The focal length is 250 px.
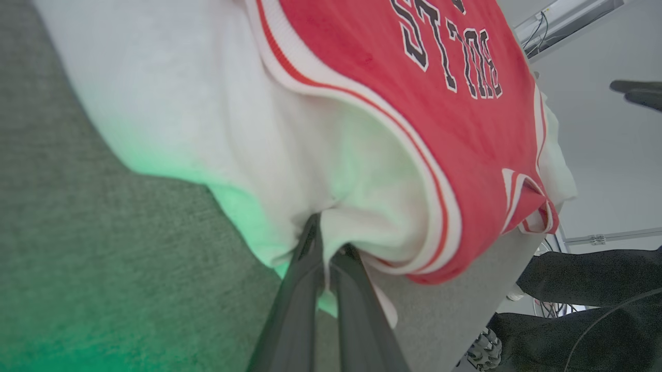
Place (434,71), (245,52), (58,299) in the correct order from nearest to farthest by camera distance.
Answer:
(58,299) < (245,52) < (434,71)

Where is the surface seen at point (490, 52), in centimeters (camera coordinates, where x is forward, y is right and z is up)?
(21.5, 13.8, 11.0)

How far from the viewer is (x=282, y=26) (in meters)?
0.09

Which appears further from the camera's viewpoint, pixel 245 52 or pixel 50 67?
pixel 245 52

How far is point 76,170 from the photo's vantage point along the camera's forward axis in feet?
0.21

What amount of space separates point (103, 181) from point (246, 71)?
0.171 ft

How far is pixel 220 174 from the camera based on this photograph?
7.2cm

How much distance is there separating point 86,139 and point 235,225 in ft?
0.15

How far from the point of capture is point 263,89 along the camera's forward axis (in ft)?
0.28

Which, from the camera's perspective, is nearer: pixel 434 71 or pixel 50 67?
pixel 50 67

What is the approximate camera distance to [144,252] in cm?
7.0

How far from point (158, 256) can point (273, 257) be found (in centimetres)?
3.3

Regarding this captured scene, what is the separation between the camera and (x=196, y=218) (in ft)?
0.24

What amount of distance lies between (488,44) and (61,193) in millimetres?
287

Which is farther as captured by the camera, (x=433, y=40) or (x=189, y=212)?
(x=433, y=40)

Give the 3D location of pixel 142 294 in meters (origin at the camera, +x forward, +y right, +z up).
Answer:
(0.067, -0.051, -0.031)

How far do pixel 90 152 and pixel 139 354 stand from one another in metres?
0.06

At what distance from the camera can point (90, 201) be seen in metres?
0.07

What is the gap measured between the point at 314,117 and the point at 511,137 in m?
0.18

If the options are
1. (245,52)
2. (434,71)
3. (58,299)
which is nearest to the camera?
(58,299)

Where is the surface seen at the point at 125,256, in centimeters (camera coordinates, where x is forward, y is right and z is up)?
(6.7, -5.5, -2.1)

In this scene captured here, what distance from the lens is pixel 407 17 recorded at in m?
0.15

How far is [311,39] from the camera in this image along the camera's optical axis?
9.1cm
